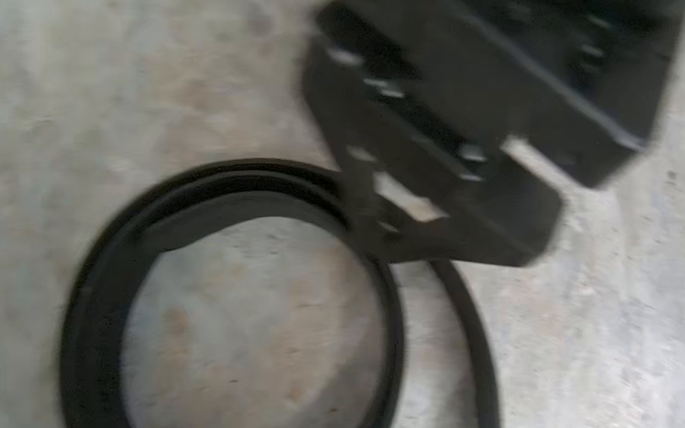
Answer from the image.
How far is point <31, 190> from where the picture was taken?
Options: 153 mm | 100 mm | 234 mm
234 mm
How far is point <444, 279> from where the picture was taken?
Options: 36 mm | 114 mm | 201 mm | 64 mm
201 mm
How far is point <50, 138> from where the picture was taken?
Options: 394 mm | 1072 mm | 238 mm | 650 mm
238 mm
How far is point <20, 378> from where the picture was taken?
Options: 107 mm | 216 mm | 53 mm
216 mm
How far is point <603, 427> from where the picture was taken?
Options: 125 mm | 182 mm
182 mm
